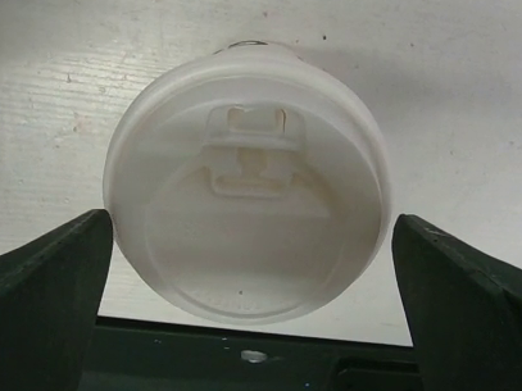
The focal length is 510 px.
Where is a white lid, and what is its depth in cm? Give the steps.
Location: (246, 194)
Endpoints: (115, 236), (381, 138)
Apparent size = sqrt((381 - 115)^2 + (236 - 138)^2) = 283 px
Physical size: about 8.2 cm
Distance = focal length * physical size / apparent size = 510 * 8.2 / 283 = 14.8 cm
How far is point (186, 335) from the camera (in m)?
0.315
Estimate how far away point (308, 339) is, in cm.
31.8
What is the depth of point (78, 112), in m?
0.258
